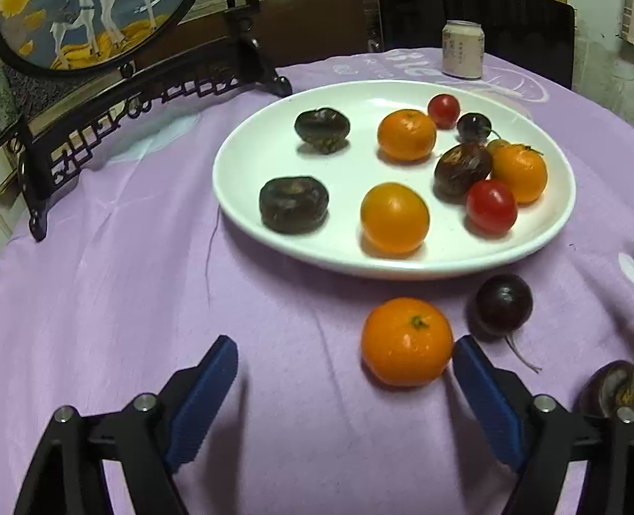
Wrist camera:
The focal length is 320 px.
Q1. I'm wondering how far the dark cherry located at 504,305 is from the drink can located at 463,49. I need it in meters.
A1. About 0.414 m, straight-line.

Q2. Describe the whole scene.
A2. A white plate holding orange, red and dark fruits sits on a table covered with a light purple cloth. An orange citrus fruit and some dark fruits lie on the cloth in front of it, near the two blue-padded fingers of a gripper. Behind the plate are a small can and, to the left, a decorative picture on a dark carved stand.

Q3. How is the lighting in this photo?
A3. The lighting is soft and fairly even, with gentle shadows on the cloth.

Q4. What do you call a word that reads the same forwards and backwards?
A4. A palindrome

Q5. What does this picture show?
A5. It shows a gripper reaching over a purple-covered table with a white plate of assorted small fruits and a few more fruits lying beside it.

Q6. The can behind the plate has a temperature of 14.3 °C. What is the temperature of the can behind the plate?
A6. The can's temperature is 14.3 °C.

